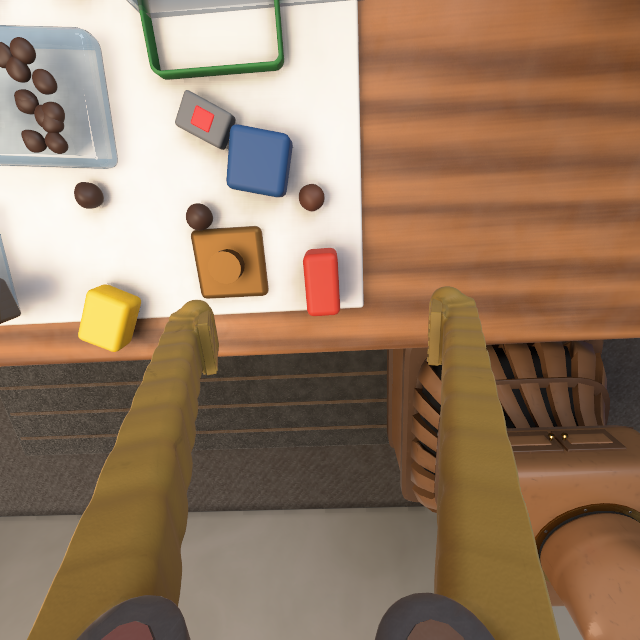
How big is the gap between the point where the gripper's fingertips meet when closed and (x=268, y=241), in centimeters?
23.2

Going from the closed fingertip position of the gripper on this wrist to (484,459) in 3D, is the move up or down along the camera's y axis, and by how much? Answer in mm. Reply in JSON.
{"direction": "down", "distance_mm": 34}

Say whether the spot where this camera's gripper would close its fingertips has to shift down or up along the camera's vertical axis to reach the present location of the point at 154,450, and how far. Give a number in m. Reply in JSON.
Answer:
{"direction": "down", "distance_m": 0.036}

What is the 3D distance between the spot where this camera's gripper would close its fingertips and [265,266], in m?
0.23

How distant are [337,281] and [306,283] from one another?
36mm

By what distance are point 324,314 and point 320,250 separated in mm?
77

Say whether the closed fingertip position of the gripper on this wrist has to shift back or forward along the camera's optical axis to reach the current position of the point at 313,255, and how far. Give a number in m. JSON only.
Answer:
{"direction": "forward", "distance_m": 0.152}

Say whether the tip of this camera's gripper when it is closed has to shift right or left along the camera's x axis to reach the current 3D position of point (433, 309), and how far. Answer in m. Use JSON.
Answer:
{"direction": "right", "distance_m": 0.063}

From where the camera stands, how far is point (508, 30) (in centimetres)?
36.0

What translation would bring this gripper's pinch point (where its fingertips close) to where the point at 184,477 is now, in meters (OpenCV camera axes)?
(-0.045, 0.051, -0.122)

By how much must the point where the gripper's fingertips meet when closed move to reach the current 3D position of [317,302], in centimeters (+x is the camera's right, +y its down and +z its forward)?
(-0.4, -2.1, 16.7)

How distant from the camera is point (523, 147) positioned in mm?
397

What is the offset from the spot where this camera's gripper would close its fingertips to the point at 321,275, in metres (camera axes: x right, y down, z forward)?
(0.001, -0.051, 0.156)

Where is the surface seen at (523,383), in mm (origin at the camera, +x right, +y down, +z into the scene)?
(470, 147, 790)

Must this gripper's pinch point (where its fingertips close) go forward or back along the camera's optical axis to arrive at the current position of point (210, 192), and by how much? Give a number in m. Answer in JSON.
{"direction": "forward", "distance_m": 0.181}

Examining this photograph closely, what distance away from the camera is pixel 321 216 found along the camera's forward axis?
42.1cm

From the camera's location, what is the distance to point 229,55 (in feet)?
1.21

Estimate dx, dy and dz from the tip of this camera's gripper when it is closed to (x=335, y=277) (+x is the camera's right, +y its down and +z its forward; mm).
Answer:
(17, -49, 158)

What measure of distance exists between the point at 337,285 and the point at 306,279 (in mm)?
37

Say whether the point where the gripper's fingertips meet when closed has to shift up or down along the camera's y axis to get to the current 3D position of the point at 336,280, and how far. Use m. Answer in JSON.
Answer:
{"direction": "up", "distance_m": 0.046}
